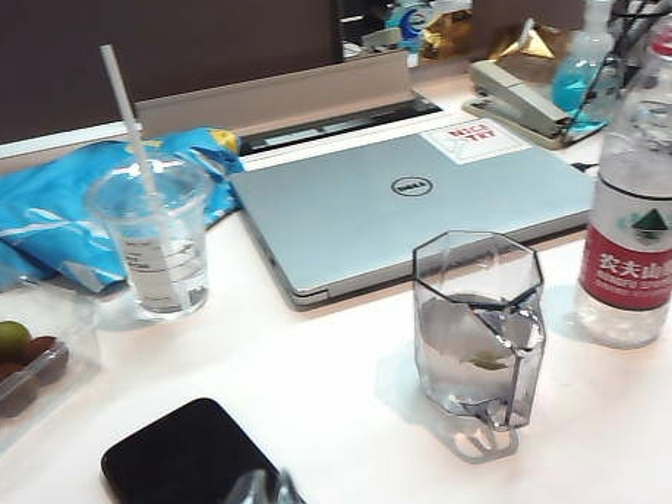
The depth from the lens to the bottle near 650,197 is 42 cm.
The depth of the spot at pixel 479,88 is 88 cm.
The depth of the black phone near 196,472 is 40 cm.
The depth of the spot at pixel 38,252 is 58 cm.
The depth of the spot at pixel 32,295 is 56 cm.
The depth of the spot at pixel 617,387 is 46 cm.
